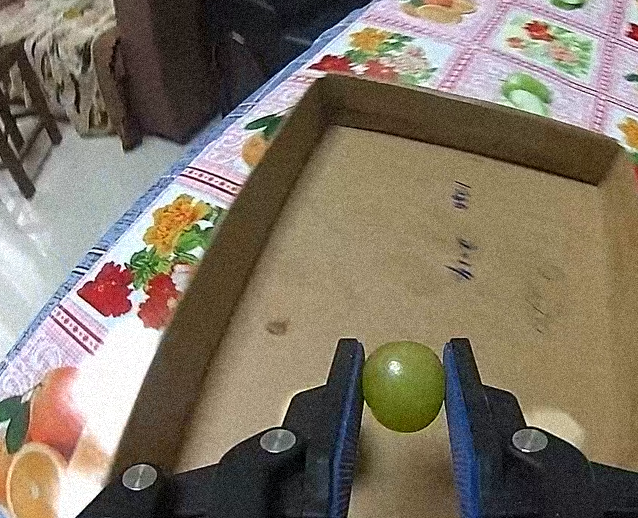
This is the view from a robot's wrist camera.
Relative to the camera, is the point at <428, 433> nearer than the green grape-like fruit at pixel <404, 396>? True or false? False.
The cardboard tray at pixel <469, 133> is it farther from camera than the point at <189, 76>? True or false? False.
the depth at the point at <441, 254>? About 23.5 cm.
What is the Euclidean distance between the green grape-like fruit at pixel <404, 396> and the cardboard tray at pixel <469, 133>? About 21.2 cm.
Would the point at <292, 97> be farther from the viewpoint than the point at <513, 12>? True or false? False.
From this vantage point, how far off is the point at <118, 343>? About 21.6 cm.
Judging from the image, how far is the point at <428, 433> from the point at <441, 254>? About 9.5 cm.
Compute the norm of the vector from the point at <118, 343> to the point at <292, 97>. About 21.4 cm.
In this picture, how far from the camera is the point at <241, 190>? About 22.0 cm.
